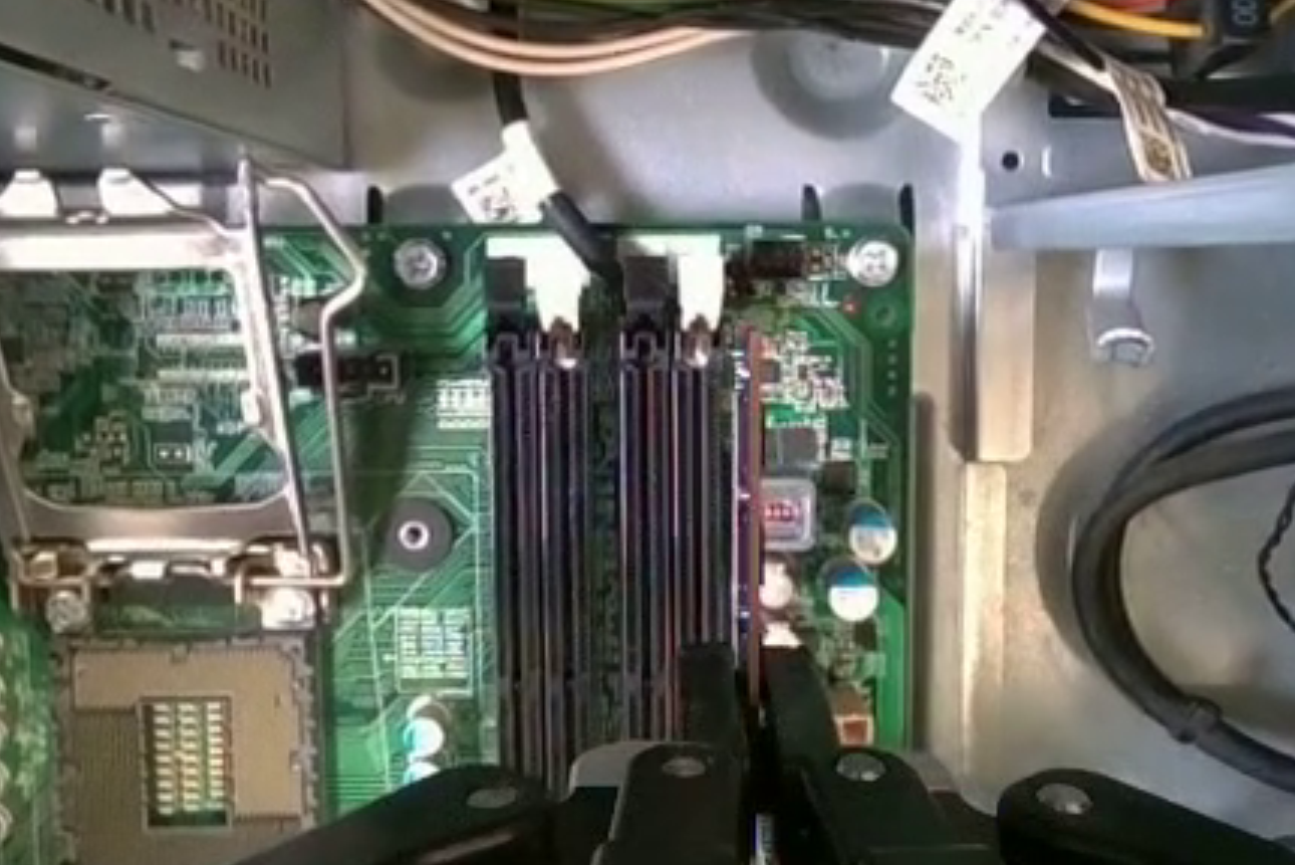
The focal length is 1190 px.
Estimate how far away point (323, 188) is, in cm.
19.4
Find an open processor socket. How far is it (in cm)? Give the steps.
Pixel: (179, 736)
Edges: (61, 766), (314, 761)
Apparent size = sqrt((314 - 61)^2 + (766 - 761)^2) = 253 px
Actual size: about 4.1 cm
Distance = focal length * actual size / apparent size = 1190 * 4.1 / 253 = 19.3 cm
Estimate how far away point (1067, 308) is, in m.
0.205
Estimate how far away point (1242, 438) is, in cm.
20.0
